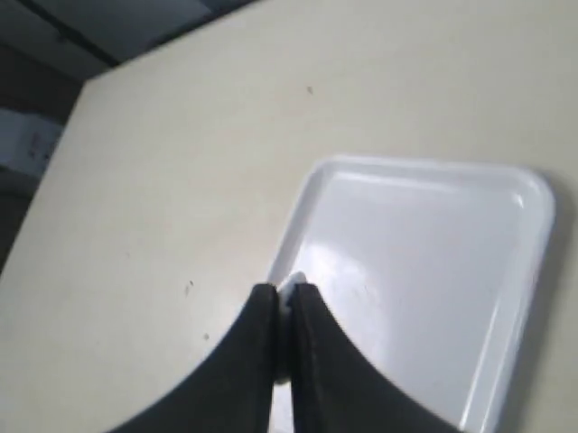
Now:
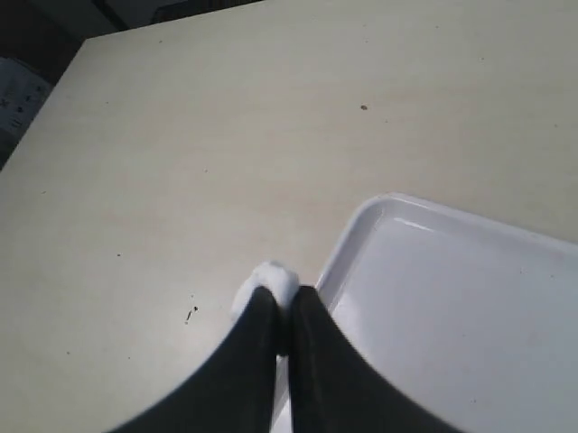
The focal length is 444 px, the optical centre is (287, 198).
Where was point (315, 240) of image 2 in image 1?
[279, 208]
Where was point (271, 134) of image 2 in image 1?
[239, 128]
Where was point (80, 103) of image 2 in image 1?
[87, 136]
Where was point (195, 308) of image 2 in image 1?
[191, 283]
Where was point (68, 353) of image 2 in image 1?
[97, 346]
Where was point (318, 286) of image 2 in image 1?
[281, 244]
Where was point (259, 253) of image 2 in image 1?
[237, 230]
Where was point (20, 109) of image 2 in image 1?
[46, 157]
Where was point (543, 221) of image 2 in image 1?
[450, 151]
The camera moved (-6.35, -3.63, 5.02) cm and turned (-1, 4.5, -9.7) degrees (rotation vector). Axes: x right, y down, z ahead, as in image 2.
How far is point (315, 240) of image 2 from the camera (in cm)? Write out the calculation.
In image 1: (279, 208)
Lens distortion: small
Without the rotation = (279, 208) rotated by (1, -4.5, 9.7) degrees = (243, 196)
Parallax in x = 243 - 315 = -72 px
Pixels from centre = 243 - 287 = -44 px
Depth = (focal length * move right - pixels from centre * move ahead) / parallax = (444 * (-6.35) - (-44) * 5.02) / (-72) = (-2819.4 - (-220.88)) / (-72) = -2598.52 / (-72) = 36.1 cm
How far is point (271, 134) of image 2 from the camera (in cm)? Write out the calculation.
In image 1: (239, 128)
Lens distortion: small
Without the rotation = (239, 128) rotated by (1, -4.5, 9.7) degrees = (217, 109)
Parallax in x = 217 - 271 = -54 px
Pixels from centre = 217 - 287 = -70 px
Depth = (focal length * move right - pixels from centre * move ahead) / parallax = (444 * (-6.35) - (-70) * 5.02) / (-54) = (-2819.4 - (-351.4)) / (-54) = -2468 / (-54) = 45.7 cm
